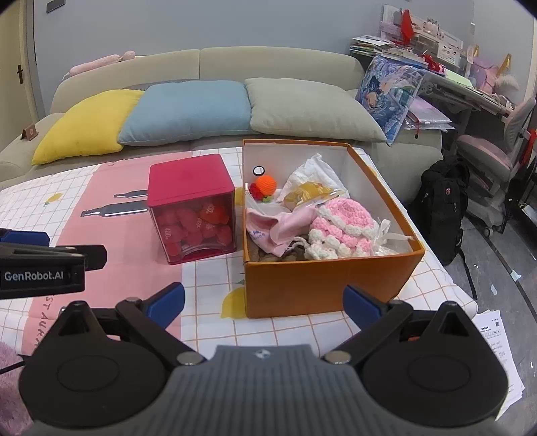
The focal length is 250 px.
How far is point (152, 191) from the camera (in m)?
0.32
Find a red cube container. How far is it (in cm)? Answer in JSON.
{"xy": [191, 208], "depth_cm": 33.0}
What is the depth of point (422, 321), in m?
0.07
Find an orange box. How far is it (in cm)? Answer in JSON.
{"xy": [322, 285], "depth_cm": 27.2}
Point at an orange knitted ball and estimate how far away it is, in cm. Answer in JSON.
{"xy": [265, 184], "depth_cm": 47.9}
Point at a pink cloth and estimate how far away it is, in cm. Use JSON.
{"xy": [278, 228], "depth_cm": 28.6}
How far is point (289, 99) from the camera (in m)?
0.72
